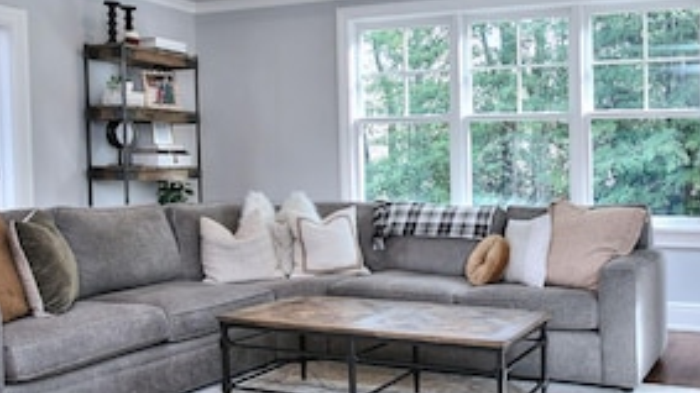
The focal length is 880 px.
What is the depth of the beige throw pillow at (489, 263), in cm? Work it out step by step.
Edges: (489, 236), (489, 284)
Physical size ≈ 25.0 cm
Size in the image = 284 - 236 = 48 px
Distance from the camera = focal length · physical size / size in the image = 880 · 25.0 / 48 = 458.3 cm
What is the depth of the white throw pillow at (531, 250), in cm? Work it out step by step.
Edges: (532, 217), (532, 287)
Physical size ≈ 35.4 cm
Size in the image = 287 - 217 = 70 px
Distance from the camera = focal length · physical size / size in the image = 880 · 35.4 / 70 = 445.0 cm
